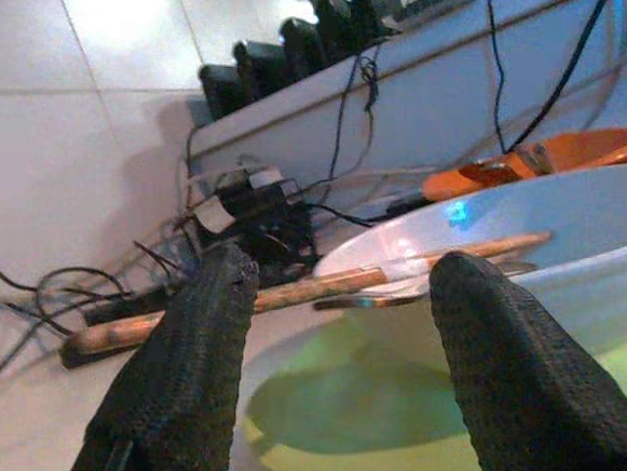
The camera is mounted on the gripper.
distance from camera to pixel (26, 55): 59.2 cm.
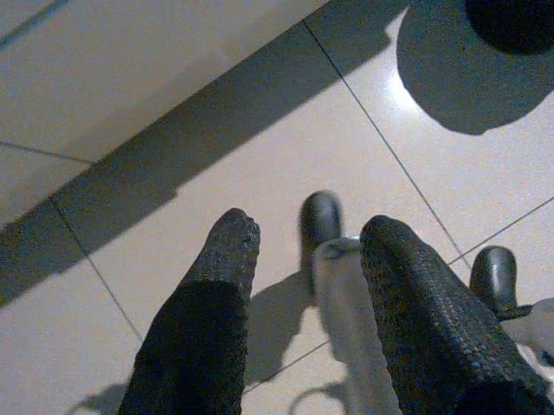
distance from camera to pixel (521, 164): 60.5 cm.
